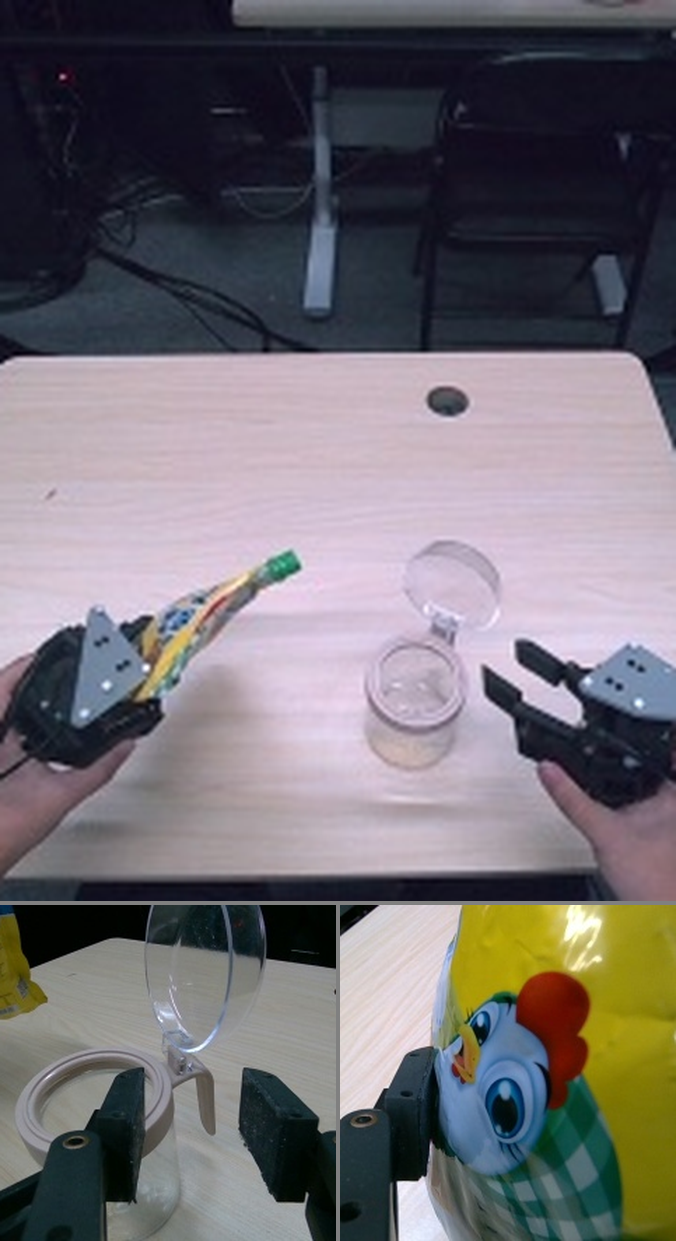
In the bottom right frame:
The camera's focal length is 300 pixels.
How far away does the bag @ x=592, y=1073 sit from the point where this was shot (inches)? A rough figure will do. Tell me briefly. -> The z-distance from the camera to the bag @ x=592, y=1073 is 2 in.
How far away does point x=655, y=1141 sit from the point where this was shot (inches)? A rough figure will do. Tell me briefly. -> The z-distance from the camera to point x=655, y=1141 is 2 in.
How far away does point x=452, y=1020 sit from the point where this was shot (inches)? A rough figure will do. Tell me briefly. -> The z-distance from the camera to point x=452, y=1020 is 3 in.
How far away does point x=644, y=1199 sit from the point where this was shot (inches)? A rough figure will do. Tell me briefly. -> The z-distance from the camera to point x=644, y=1199 is 2 in.
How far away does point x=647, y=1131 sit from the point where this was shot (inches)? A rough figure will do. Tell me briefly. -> The z-distance from the camera to point x=647, y=1131 is 2 in.
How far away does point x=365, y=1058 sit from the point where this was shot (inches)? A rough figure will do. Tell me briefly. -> The z-distance from the camera to point x=365, y=1058 is 11 in.
